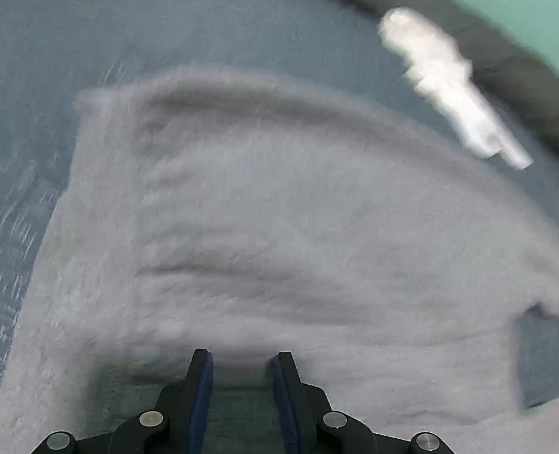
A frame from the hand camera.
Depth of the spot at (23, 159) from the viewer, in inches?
5.6 in
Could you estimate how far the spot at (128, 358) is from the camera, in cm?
10.6 cm
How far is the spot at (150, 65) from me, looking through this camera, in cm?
23.6 cm
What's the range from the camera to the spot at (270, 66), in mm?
295 mm
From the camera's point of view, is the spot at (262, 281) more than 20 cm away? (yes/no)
no
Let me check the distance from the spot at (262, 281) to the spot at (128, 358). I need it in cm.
6.8 cm
